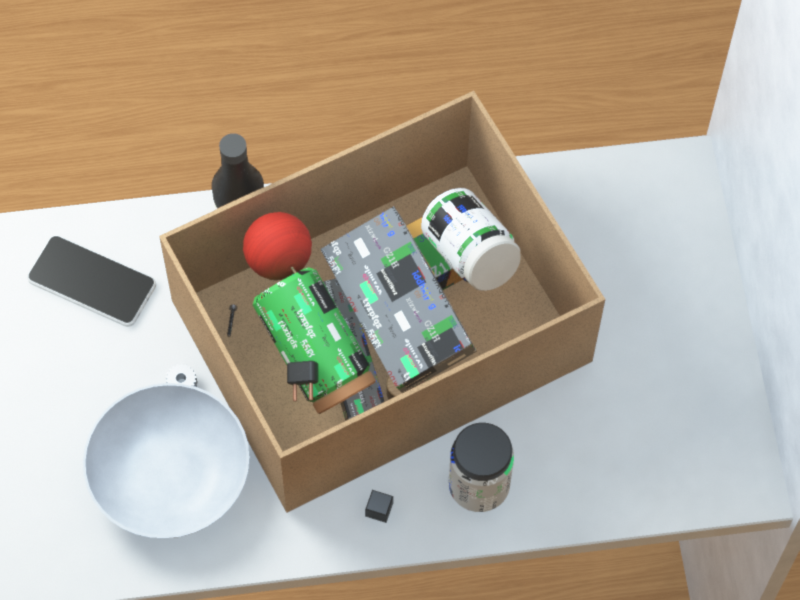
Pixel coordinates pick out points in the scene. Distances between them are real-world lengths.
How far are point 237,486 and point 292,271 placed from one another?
249 millimetres

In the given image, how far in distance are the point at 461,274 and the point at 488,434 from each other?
0.182m

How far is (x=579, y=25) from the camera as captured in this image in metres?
3.705

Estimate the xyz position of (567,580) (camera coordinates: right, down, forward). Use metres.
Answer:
(0.244, 0.408, 3.299)

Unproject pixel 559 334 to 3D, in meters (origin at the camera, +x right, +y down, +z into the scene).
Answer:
(0.177, 0.038, 2.511)

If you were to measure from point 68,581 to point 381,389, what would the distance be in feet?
1.372

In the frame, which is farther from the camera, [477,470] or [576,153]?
[576,153]

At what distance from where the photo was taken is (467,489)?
98.48 inches

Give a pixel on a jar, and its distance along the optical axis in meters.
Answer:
[481,467], 2.468 meters

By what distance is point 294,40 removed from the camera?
3.689 m

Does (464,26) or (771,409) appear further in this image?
(464,26)

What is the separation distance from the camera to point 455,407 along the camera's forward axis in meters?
2.543

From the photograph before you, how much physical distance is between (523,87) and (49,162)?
76.8 centimetres

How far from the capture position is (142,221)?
8.916ft

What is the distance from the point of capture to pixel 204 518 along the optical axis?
2536mm

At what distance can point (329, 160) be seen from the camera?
2.561 metres

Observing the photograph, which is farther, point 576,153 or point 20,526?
point 576,153

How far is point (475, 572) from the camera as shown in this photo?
3.303m
